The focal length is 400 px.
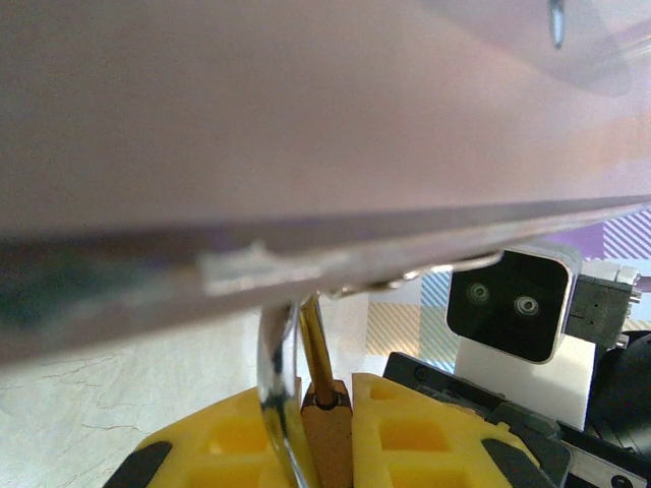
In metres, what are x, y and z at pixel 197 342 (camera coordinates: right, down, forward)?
(-0.065, 0.052, 0.214)

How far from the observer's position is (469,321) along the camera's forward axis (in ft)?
0.53

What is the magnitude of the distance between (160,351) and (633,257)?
657 mm

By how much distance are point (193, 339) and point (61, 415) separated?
76 millimetres

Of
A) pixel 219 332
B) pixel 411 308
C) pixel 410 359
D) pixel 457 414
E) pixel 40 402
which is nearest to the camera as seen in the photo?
pixel 457 414

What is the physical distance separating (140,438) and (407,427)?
0.494ft

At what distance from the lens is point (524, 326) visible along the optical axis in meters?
0.15

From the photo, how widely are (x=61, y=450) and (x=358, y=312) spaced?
44.9 centimetres

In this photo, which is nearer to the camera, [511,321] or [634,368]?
[511,321]

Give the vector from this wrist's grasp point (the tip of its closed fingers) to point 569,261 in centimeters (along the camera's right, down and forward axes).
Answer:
(8.6, -2.9, 4.5)

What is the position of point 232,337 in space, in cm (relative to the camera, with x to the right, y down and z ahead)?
(-5.4, 5.7, 24.6)

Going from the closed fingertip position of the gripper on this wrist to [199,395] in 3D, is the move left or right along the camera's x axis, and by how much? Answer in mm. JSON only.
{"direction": "left", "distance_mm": 66}

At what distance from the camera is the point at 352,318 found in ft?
1.75

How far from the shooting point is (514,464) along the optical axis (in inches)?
2.22

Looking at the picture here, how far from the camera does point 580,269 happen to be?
0.15 m

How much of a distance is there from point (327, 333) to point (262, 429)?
36.8 cm

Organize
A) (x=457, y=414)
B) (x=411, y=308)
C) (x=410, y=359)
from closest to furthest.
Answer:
1. (x=457, y=414)
2. (x=410, y=359)
3. (x=411, y=308)

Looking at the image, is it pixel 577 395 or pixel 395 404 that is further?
pixel 577 395

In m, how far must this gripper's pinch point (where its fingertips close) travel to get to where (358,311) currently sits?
0.48

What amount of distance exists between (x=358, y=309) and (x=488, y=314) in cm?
41.5

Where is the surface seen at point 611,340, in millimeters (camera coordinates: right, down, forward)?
(104, 34, 140)

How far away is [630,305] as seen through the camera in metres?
0.14

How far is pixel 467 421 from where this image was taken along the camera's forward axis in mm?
68

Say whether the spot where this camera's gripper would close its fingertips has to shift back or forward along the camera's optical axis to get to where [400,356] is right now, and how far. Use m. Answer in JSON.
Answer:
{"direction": "forward", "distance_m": 0.083}

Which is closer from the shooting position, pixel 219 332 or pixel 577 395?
pixel 577 395

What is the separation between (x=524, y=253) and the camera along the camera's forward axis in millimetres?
143

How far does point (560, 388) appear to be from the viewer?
0.506ft
